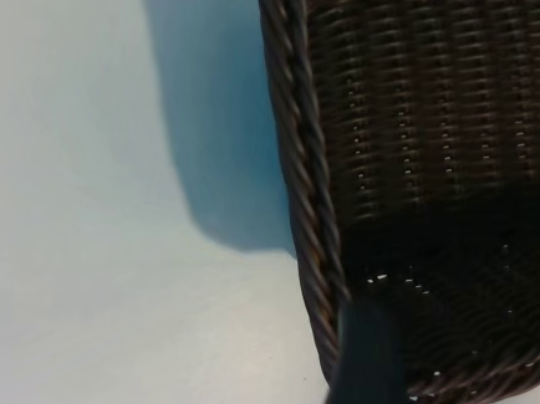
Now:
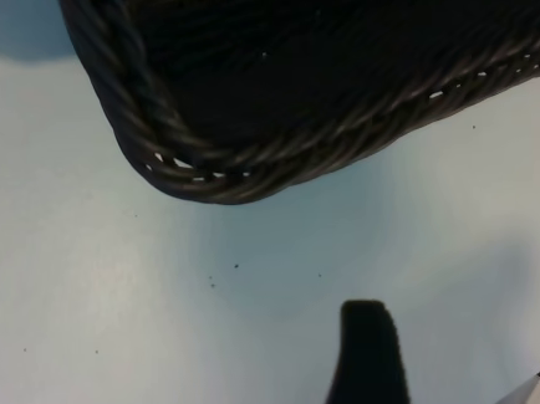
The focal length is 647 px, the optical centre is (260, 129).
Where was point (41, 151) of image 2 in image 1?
[243, 317]
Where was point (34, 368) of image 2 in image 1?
out of view
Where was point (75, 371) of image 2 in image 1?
out of view
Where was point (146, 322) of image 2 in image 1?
out of view
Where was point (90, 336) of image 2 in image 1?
out of view
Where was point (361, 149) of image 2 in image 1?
[507, 391]
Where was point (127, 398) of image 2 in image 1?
out of view
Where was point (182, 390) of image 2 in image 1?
out of view
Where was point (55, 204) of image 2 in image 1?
[246, 359]
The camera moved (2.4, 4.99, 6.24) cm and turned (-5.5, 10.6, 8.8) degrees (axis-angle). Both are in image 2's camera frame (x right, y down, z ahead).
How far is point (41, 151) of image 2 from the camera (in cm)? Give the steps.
Match in image 1: (243, 317)
Lens distortion: small
Corrected for the turn = (243, 317) rotated by (5.5, -10.6, -8.8) degrees = (148, 264)
Shift in y = 264 - 151 = 113 px
Pixels from centre = 264 - 129 = 135 px
Depth = (focal length · move down - pixels from centre · move ahead) / shift = (647 · 4.99 - 135 · 6.24) / 113 = (3228.53 - 842.4) / 113 = 2386.13 / 113 = 21.1 cm
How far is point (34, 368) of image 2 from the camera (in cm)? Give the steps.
Match in image 1: out of view, so can't triangulate
Depth by eye ≈ 21.7 cm
